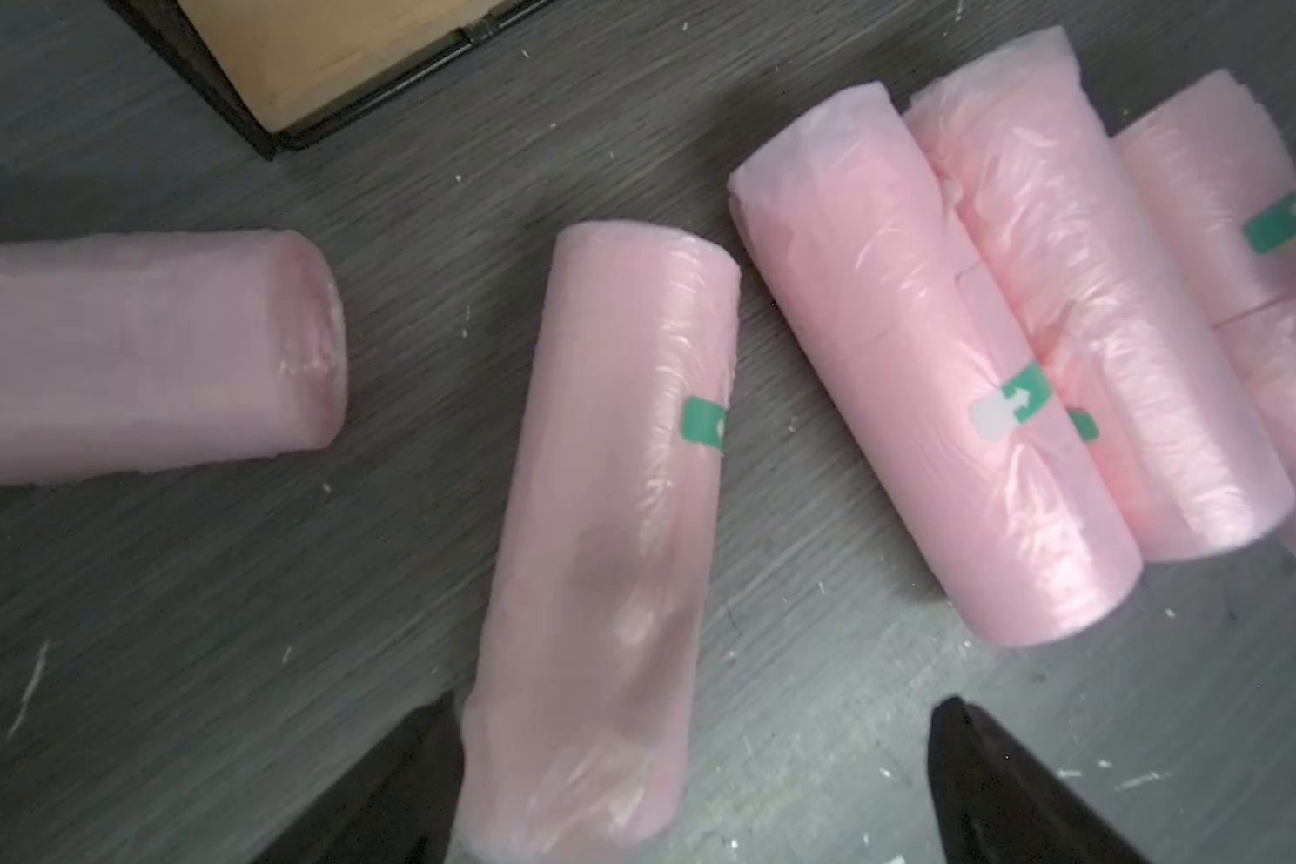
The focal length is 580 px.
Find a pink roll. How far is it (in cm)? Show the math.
Position in the image: (897, 313)
Opposite edges: (792, 125), (1075, 630)
Size in the image = √((1075 − 792)² + (630 − 125)²) = 579 px
Physical size ≈ 13.9 cm
Depth = focal length × physical size ÷ size in the image = 580 × 13.9 ÷ 579 = 13.9 cm
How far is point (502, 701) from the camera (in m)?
0.12
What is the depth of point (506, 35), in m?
0.18
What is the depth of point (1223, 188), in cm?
16.1
